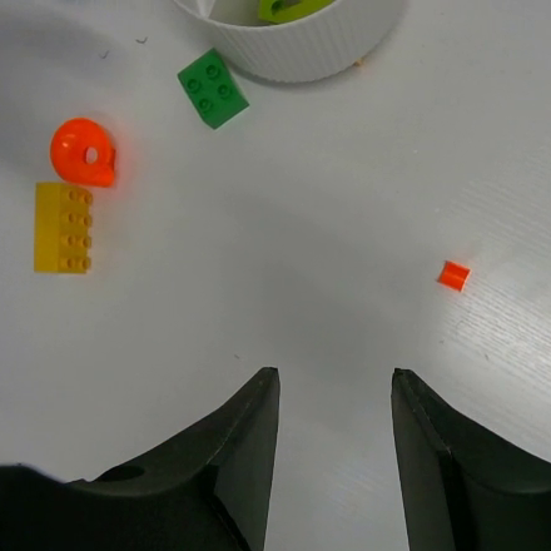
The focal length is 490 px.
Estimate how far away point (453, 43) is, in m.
0.324
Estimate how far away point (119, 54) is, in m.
0.362
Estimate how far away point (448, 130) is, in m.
0.326
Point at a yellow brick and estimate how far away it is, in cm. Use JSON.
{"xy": [63, 241], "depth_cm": 34.6}
